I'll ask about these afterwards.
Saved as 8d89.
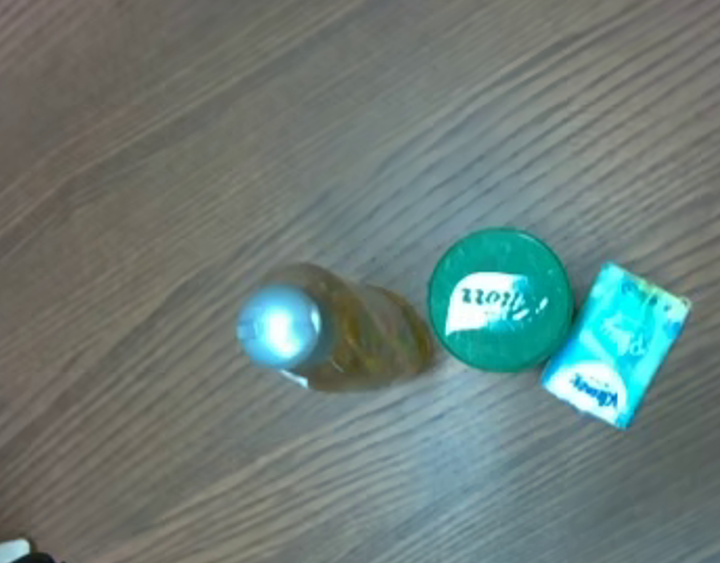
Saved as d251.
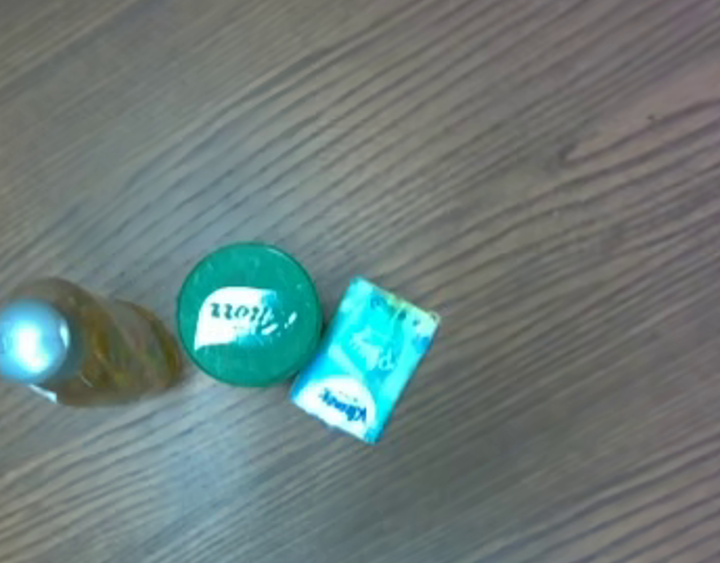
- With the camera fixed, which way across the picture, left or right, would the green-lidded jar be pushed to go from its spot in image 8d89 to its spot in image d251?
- Left
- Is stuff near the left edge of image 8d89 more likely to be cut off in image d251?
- Yes
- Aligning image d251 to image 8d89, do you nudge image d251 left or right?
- Right
